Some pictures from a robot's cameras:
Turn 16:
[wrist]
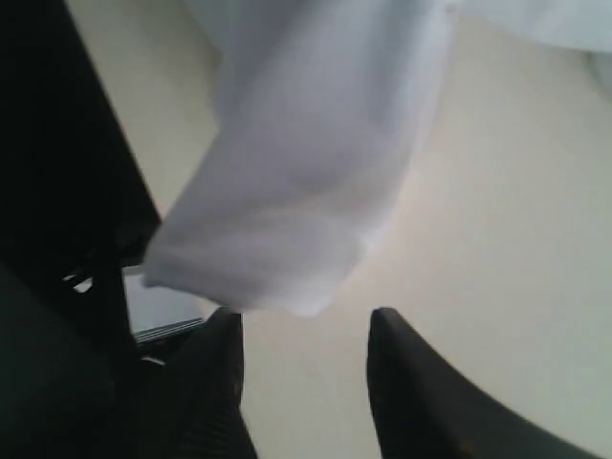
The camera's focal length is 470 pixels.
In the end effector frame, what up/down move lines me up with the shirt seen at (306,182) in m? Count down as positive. -0.020
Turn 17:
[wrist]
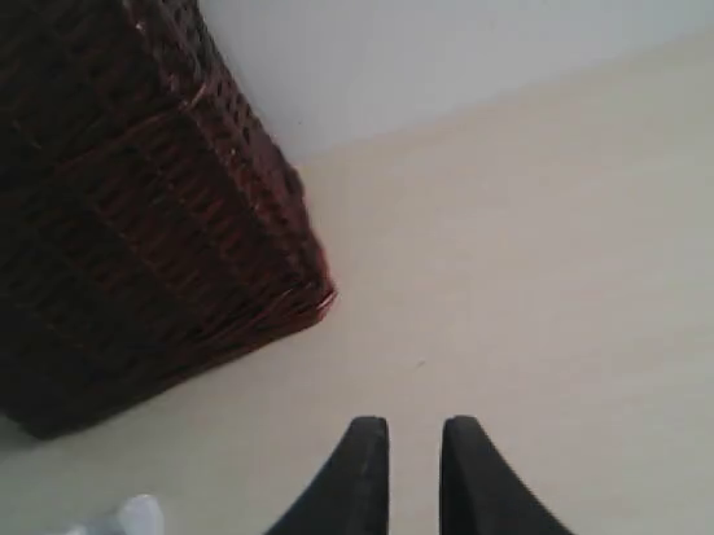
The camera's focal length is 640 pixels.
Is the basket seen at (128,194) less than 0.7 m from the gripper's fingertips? Yes.
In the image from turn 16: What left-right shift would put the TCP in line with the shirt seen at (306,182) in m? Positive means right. 0.002
